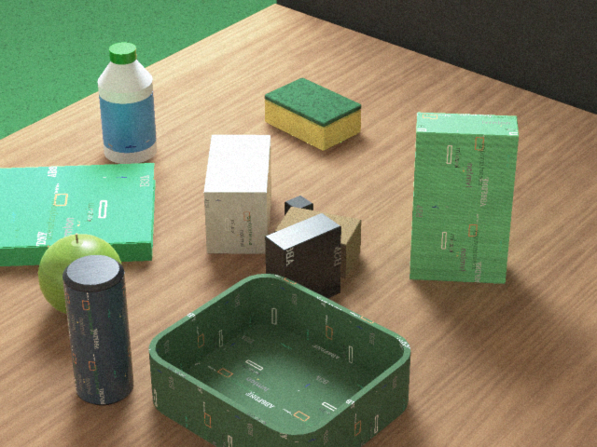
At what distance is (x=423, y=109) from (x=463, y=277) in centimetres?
36.7

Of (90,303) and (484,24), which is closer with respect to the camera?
(90,303)

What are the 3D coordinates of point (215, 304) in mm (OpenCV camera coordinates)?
(-77, 76, 1319)

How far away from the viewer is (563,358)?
1338 mm

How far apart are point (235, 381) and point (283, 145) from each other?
1.445 feet

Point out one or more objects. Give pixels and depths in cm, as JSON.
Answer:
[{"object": "can", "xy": [99, 329], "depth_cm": 123.3}, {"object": "box", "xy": [463, 196], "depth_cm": 138.8}]

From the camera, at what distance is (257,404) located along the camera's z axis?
128.0 cm

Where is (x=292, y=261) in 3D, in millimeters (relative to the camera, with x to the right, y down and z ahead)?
(-6, 36, 1362)

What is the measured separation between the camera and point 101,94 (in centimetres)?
160.9

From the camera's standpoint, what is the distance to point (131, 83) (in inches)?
62.75

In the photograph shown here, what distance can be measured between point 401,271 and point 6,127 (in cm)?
175.6

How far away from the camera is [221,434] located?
48.19 inches

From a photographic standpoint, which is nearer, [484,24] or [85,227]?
[85,227]

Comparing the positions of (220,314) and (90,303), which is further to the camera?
(220,314)

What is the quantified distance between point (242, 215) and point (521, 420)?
0.371m

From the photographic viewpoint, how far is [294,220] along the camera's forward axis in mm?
1464

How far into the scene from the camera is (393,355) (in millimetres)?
1284

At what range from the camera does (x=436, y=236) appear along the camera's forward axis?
4.643ft
